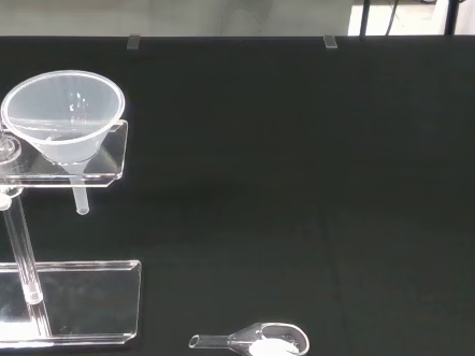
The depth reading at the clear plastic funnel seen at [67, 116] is 53 cm.
